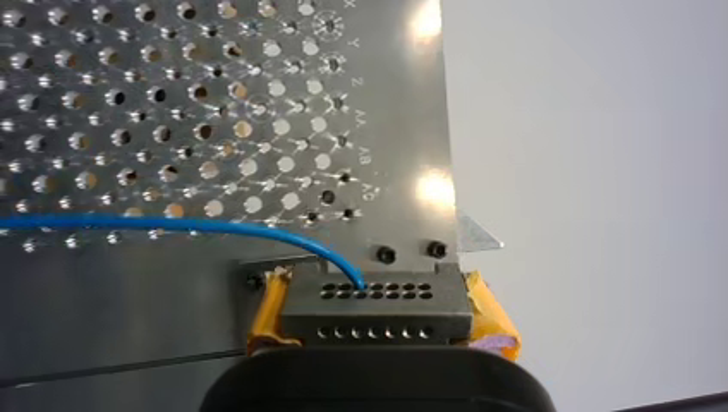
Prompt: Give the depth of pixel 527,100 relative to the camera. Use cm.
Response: approximately 31.7 centimeters

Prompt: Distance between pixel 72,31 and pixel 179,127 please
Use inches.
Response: approximately 2.6 inches

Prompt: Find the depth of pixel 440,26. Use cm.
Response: approximately 28.3 centimeters

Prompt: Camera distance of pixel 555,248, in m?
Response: approximately 0.335 meters

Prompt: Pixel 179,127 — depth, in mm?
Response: approximately 266 millimeters

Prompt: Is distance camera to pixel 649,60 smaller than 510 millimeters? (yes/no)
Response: yes

